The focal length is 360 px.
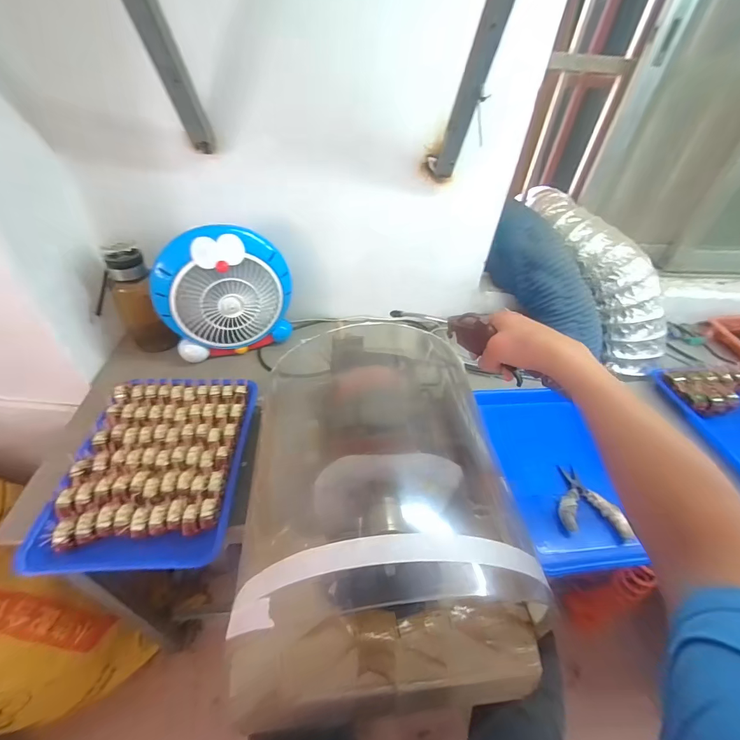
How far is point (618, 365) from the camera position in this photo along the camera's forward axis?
2.783 ft

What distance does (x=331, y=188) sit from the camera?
0.738 meters

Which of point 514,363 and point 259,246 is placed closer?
point 514,363

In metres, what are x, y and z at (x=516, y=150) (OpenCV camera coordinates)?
(0.273, -0.408, 0.677)

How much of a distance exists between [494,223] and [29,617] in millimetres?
1204

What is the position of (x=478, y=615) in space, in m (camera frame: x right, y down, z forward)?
(0.131, 0.297, 0.440)

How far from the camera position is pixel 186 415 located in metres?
0.617

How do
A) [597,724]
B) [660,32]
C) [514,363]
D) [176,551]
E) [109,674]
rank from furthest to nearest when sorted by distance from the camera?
1. [597,724]
2. [109,674]
3. [660,32]
4. [176,551]
5. [514,363]

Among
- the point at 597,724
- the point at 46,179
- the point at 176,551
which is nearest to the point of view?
the point at 176,551

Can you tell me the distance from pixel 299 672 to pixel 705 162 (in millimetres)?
1252

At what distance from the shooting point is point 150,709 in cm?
92.9

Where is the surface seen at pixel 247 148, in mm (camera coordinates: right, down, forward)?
(-221, -399, 654)

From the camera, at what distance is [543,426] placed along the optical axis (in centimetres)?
70.2

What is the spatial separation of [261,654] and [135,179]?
770 mm

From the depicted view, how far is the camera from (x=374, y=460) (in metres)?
0.427

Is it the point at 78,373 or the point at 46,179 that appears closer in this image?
the point at 46,179

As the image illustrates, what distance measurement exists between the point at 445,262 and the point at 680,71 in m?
0.655

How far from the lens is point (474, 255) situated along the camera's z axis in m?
0.815

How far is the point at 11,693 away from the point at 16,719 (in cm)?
9.6

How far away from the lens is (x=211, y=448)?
0.571m

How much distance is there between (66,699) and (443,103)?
1386mm

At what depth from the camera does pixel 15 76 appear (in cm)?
50.6

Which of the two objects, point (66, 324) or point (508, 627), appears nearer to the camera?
point (508, 627)
